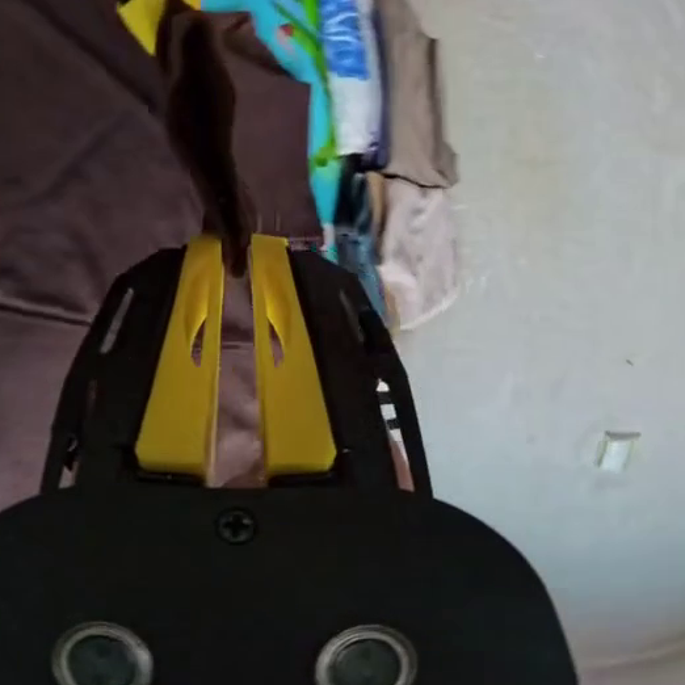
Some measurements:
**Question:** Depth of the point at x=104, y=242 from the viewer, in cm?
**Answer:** 32 cm

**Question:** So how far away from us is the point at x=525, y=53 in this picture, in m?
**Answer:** 0.92 m

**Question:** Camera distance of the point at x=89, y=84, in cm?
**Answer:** 26 cm

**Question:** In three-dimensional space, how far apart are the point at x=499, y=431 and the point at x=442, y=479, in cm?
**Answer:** 30 cm

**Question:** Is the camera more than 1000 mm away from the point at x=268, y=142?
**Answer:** no

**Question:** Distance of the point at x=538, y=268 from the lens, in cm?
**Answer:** 114 cm

